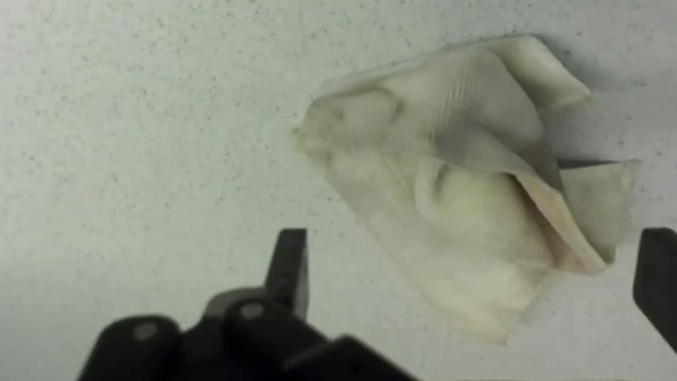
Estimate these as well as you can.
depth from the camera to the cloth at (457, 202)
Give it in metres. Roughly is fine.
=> 0.28
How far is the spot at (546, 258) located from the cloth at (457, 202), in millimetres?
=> 65
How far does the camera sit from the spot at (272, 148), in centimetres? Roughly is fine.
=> 34
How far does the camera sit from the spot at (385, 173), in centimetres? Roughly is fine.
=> 32
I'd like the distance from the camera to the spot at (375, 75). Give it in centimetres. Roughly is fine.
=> 30
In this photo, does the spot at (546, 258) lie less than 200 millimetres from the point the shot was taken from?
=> No.
